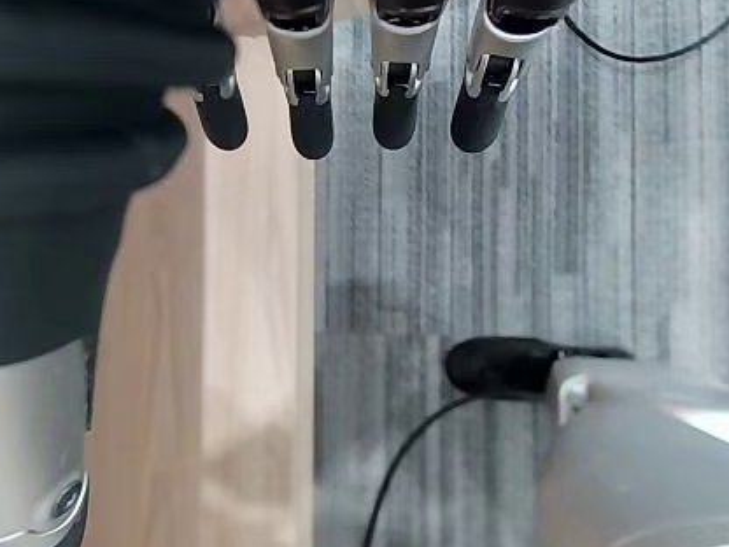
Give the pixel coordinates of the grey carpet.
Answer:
(694,176)

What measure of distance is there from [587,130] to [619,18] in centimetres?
12.0

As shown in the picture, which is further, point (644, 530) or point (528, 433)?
point (528, 433)

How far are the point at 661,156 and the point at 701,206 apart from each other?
61 mm

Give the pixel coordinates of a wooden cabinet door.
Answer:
[230, 400]

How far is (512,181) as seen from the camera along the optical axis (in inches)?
24.73

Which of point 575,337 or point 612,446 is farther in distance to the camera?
point 575,337

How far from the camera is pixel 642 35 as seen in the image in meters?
0.62

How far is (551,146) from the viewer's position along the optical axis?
0.62m

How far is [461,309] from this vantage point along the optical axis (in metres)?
0.63

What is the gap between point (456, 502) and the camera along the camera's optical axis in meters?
0.62

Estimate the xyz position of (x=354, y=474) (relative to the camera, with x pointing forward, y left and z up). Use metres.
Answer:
(0.635, 0.013, -0.228)

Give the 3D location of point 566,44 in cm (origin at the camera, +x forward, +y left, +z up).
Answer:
(62.6, -21.1, 24.3)

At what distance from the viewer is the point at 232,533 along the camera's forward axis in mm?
578

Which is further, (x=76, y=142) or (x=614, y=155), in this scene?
(x=614, y=155)

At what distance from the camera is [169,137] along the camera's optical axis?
58mm

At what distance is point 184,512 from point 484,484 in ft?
1.06

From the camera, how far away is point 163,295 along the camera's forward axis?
60.2 centimetres

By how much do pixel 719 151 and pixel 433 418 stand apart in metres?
0.39
